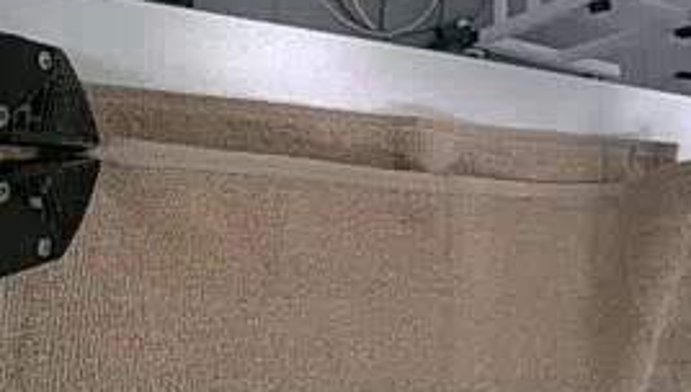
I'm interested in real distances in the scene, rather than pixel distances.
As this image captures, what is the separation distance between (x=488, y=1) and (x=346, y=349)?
1.361 meters

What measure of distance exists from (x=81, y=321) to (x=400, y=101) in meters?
0.190

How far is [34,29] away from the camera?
8.33 inches

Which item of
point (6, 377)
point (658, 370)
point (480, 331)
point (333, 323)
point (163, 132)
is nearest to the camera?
point (6, 377)

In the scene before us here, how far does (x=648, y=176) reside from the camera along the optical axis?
14.58 inches

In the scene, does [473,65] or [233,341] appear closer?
[233,341]

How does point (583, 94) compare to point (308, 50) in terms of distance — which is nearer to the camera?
point (308, 50)

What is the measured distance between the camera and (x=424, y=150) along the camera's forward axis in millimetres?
290

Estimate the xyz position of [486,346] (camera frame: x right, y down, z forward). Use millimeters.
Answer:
(73, 79, 311)

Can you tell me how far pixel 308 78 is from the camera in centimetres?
27.6

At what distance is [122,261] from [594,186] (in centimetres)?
28.1

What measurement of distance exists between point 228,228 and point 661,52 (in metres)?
1.916

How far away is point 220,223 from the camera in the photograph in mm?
239

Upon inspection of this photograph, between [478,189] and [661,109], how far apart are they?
19.9 centimetres

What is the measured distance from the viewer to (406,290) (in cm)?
28.7

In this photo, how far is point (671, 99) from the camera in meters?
0.430

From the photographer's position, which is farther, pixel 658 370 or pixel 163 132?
pixel 658 370

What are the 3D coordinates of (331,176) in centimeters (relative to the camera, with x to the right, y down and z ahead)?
(-0.7, -0.9, 26.5)

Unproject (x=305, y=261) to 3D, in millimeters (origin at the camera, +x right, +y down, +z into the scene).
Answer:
(-19, 30, 260)

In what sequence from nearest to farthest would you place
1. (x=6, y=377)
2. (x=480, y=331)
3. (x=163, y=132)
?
(x=6, y=377), (x=163, y=132), (x=480, y=331)

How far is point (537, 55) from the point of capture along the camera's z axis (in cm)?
140.7

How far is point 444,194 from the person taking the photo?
299 millimetres

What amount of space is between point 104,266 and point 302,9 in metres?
1.049
